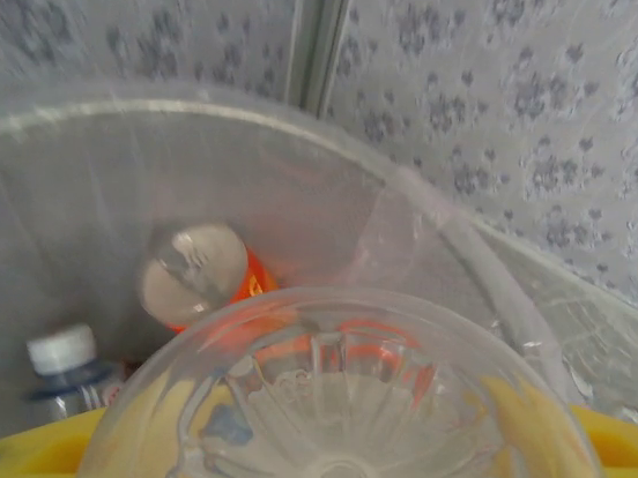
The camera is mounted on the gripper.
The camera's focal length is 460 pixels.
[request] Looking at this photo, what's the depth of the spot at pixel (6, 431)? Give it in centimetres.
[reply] 23.2
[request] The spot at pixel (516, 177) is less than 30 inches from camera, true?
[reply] yes
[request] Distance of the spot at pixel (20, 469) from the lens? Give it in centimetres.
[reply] 6.1
